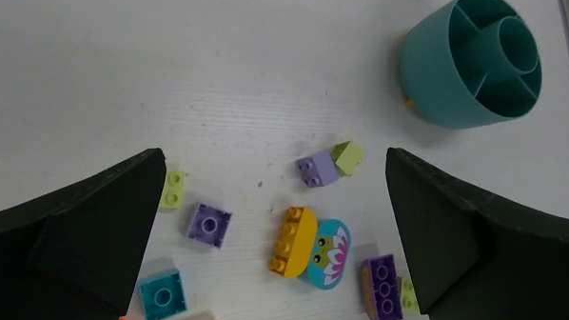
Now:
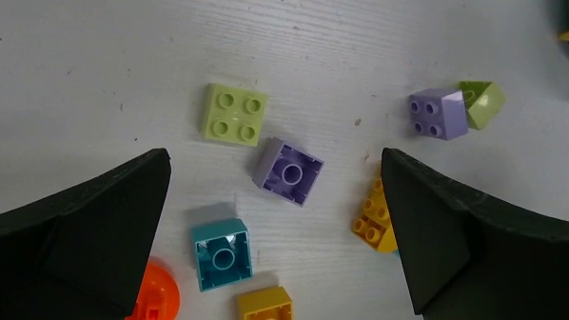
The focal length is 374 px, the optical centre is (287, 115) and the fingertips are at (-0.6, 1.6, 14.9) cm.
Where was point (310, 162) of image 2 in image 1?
[222, 215]
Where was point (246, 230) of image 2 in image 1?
[179, 272]
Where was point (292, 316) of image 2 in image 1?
out of view
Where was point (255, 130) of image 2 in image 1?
[178, 196]
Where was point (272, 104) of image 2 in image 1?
[192, 179]
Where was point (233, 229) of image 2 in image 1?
[169, 273]
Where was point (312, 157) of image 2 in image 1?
[222, 210]
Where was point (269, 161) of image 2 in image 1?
[192, 218]
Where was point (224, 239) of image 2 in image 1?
[162, 280]
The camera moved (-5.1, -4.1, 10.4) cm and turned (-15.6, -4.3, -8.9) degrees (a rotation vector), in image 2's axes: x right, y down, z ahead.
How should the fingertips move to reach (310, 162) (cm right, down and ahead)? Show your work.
Same point in image 1: (222, 215)
Lens distortion: small
With the camera's turn undone = (222, 215) rotated by (15.6, 4.3, 8.9) degrees = (246, 102)
Shift in x = 246 - 310 = -64 px
Pixels from centre = 246 - 287 = -41 px
Depth = (focal length * move right - pixels from centre * move ahead) / shift = (374 * (-5.1) - (-41) * 10.4) / (-64) = (-1907.4 - (-426.4)) / (-64) = -1481 / (-64) = 23.1 cm
Right of the camera = (x - centre x) * depth / focal length = (310 - 287) * 23.1 / 374 = 1.4 cm
Down from the camera = (y - centre y) * depth / focal length = (162 - 115) * 23.1 / 374 = 2.9 cm
From the fingertips = (right, down, depth) - fingertips = (1.4, 2.9, 23.1) - (-0.6, 1.6, 14.9) = (2.0, 1.3, 8.2) cm
Is that point where the fingertips would close? no
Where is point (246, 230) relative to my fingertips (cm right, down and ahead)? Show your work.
Same point in image 1: (179, 272)
Lens distortion: small
With the camera's turn undone = (179, 272) rotated by (15.6, 4.3, 8.9) degrees = (201, 146)
Shift in y = 146 - 230 = -84 px
Pixels from centre = 146 - 115 = 31 px
Depth = (focal length * move down - pixels from centre * move ahead) / shift = (374 * (-4.1) - 31 * 10.4) / (-84) = (-1533.4 - 322.4) / (-84) = -1855.8 / (-84) = 22.1 cm
Right of the camera = (x - centre x) * depth / focal length = (246 - 287) * 22.1 / 374 = -2.4 cm
Down from the camera = (y - centre y) * depth / focal length = (230 - 115) * 22.1 / 374 = 6.8 cm
From the fingertips = (right, down, depth) - fingertips = (-2.4, 6.8, 22.1) - (-0.6, 1.6, 14.9) = (-1.8, 5.2, 7.2) cm
Is that point where the fingertips would close? no
